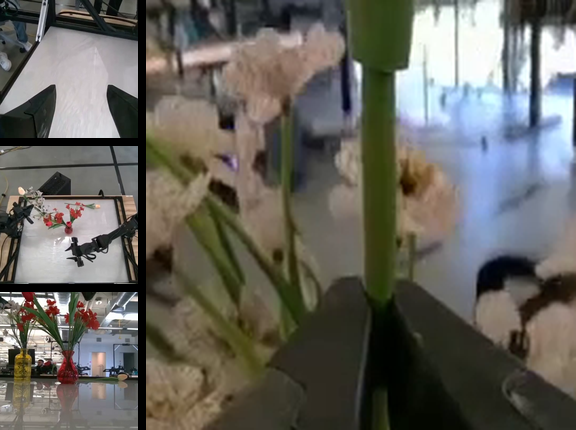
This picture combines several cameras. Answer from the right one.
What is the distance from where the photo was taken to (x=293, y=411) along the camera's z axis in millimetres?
66

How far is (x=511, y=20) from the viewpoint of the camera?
447.4cm

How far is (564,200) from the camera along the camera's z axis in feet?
11.65

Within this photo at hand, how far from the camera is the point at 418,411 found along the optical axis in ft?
0.27

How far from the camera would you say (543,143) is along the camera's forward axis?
14.987 ft

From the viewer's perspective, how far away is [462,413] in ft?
0.22

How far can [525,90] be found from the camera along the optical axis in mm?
4580

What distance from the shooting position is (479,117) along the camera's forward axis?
4840 millimetres
